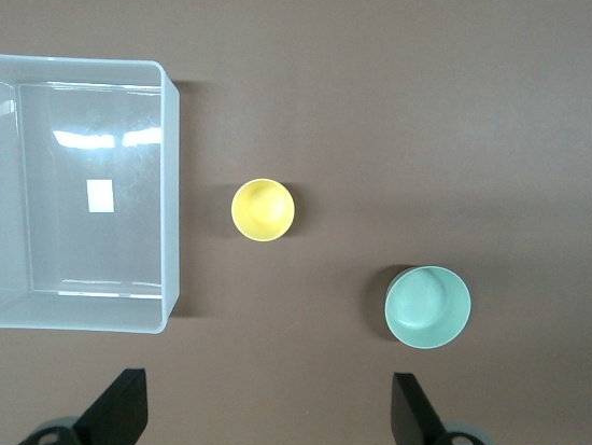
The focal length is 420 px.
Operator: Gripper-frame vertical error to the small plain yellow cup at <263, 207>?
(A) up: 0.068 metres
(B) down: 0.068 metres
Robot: (A)
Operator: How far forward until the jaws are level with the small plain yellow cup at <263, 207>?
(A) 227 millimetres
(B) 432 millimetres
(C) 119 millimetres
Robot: (B)
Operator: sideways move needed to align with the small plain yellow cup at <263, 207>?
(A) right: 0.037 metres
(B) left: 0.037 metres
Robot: (B)
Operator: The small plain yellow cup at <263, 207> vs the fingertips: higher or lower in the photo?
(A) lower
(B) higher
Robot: (B)
